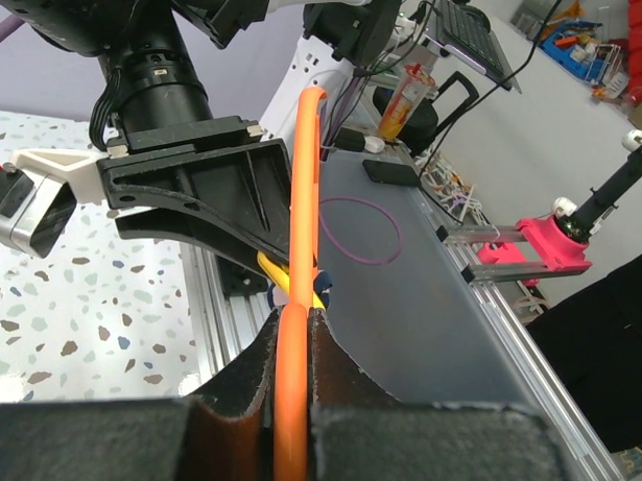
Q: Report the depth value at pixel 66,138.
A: 68.6 cm
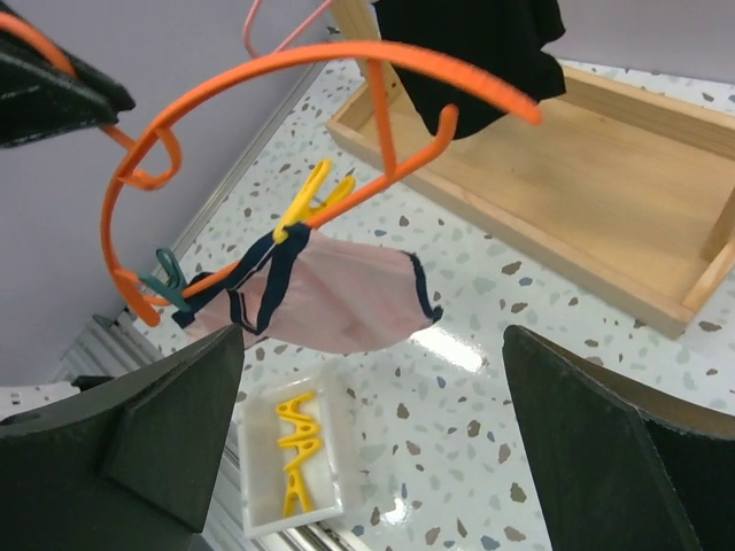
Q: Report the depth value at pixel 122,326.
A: 81.0 cm
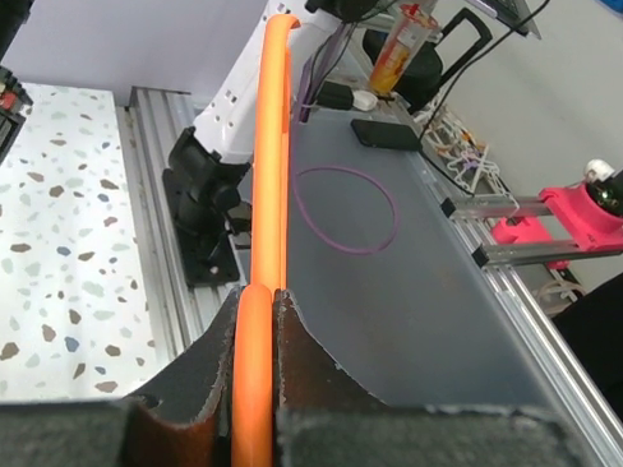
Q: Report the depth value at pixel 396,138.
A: 100.1 cm
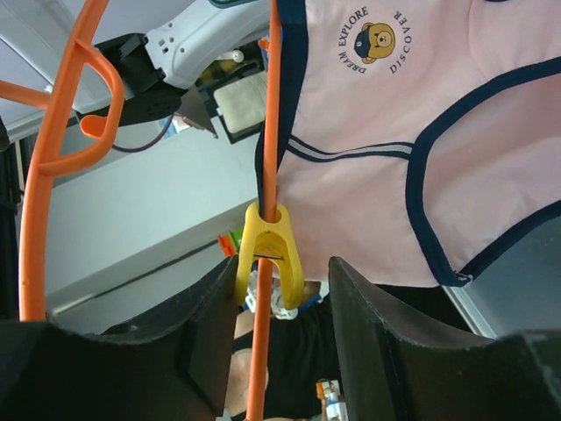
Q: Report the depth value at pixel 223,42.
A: 40.7 cm
